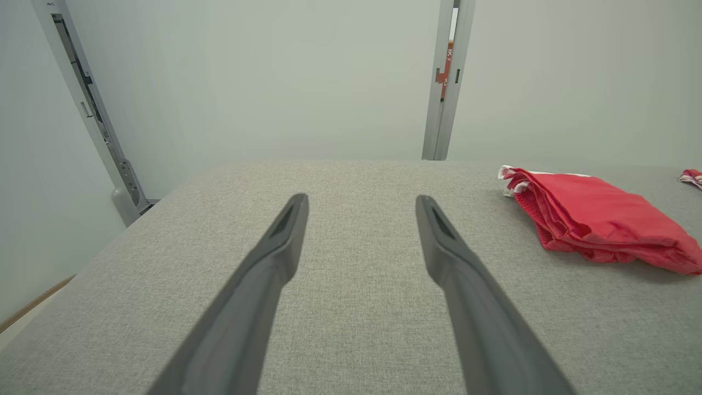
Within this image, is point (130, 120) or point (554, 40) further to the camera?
point (130, 120)

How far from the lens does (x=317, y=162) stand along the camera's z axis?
500 mm

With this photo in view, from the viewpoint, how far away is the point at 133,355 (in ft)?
0.67

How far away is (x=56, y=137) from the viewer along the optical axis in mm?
520

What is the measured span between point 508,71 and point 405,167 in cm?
46.8

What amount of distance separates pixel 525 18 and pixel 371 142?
0.49 metres

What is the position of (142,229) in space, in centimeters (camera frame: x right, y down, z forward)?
(-28.4, 5.6, 35.8)

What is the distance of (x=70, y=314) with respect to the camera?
24.1 cm

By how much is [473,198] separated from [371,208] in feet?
0.48

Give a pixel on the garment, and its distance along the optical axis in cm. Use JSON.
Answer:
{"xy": [598, 216], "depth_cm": 25.9}

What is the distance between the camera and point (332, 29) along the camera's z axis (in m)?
0.67

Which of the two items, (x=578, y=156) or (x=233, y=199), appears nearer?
(x=233, y=199)

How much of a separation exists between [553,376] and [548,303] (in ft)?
0.80

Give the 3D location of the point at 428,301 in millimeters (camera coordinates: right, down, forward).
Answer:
(71, 102, 241)

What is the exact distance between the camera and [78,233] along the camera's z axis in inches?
22.66

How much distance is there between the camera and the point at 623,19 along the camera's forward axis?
615mm

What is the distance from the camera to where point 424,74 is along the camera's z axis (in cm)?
71.0

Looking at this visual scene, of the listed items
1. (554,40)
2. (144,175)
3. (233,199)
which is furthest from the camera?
(144,175)
